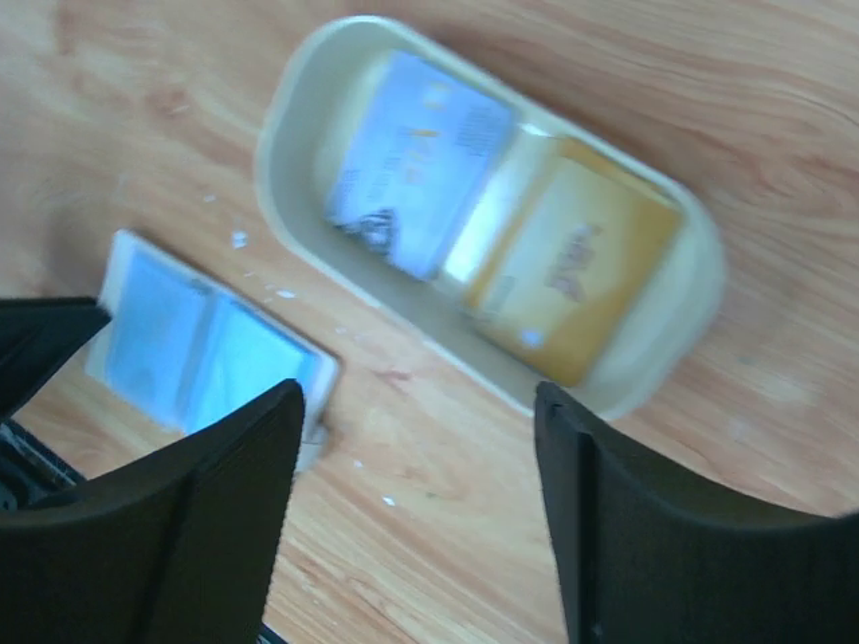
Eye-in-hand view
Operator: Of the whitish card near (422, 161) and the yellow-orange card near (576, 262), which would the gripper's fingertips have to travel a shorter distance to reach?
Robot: yellow-orange card
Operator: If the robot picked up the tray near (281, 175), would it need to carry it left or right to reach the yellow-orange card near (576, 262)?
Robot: right
